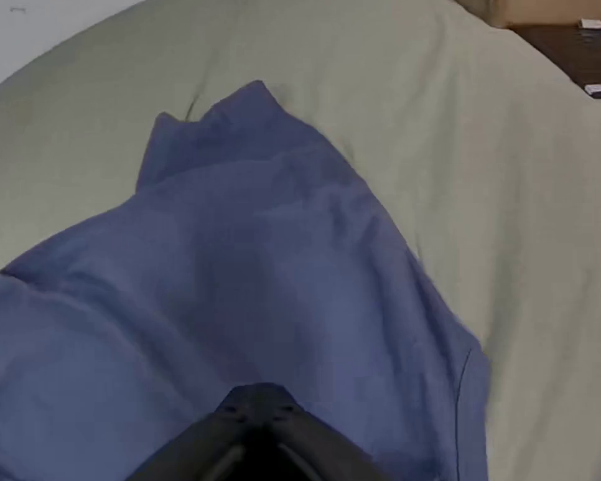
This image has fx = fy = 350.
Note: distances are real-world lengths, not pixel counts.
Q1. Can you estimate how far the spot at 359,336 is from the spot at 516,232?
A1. approx. 134 millimeters

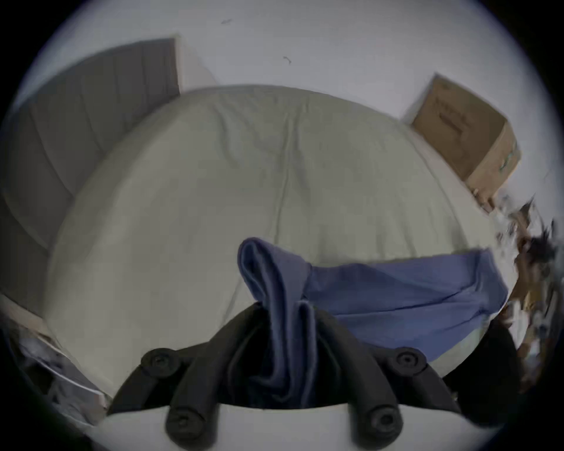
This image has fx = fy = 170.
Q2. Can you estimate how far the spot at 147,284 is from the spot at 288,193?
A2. approx. 247 millimeters

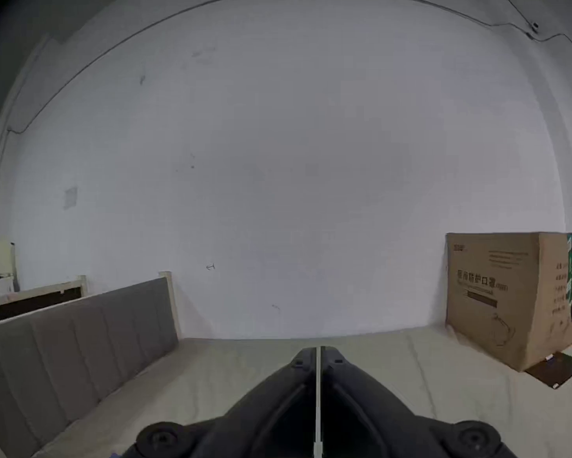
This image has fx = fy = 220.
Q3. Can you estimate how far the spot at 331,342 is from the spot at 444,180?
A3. approx. 1024 millimeters

